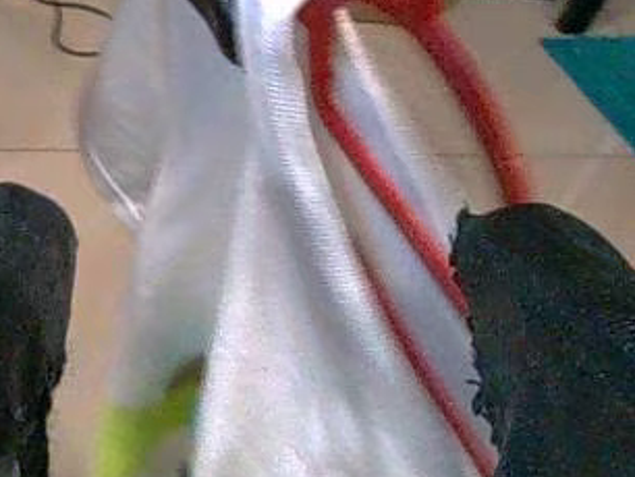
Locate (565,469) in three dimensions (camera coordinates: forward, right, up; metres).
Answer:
(0.077, 0.021, -0.020)

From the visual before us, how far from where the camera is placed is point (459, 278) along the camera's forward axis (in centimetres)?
11.6

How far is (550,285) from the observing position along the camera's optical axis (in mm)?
83

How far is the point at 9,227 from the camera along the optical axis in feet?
0.272

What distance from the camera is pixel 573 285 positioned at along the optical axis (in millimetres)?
80

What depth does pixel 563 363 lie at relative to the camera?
78mm

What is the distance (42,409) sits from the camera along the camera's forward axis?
0.087 meters

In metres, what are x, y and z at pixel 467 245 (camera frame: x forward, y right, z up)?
(0.109, 0.019, -0.001)

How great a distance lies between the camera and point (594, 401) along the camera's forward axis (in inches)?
2.88

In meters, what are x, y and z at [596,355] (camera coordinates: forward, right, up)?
(0.074, 0.023, -0.010)

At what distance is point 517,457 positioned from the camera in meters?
0.085

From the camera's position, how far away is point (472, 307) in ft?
0.357
